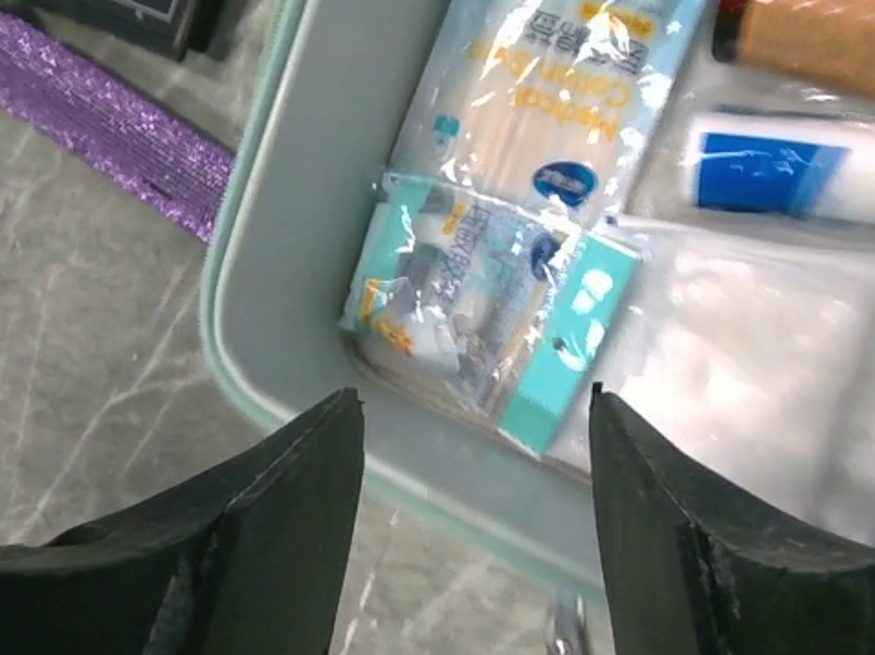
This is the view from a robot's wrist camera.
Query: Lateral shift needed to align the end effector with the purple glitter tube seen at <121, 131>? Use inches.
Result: Left: 6 in
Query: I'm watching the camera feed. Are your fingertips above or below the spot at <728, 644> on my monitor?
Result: Above
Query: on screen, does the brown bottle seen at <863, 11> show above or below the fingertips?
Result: Above
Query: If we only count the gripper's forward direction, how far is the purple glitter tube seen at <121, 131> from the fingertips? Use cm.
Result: 17 cm
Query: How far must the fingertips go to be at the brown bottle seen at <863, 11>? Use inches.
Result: 6 in
